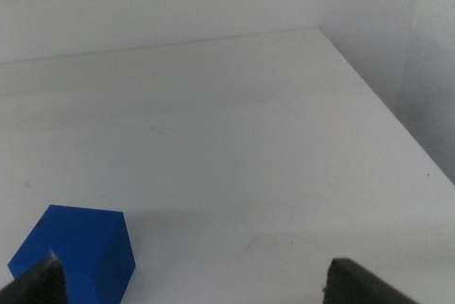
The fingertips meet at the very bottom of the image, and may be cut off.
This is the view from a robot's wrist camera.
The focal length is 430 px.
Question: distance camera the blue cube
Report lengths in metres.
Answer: 0.245 metres.

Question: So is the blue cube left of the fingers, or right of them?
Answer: Left.

